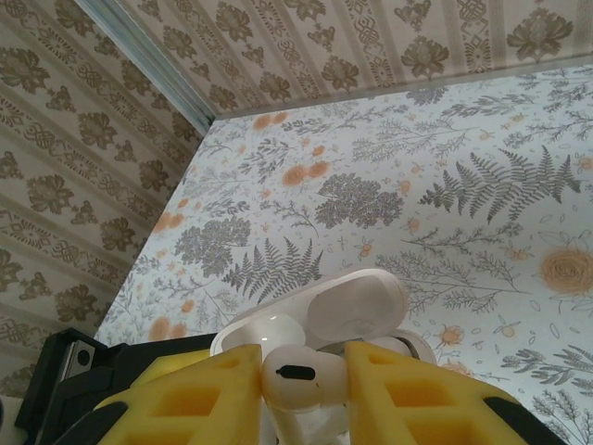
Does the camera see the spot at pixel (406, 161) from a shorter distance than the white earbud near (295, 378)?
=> No
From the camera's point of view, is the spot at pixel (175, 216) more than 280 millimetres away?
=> Yes
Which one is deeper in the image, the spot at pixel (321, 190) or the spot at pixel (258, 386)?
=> spot at pixel (321, 190)
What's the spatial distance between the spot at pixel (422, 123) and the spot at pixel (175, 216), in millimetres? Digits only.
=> 447
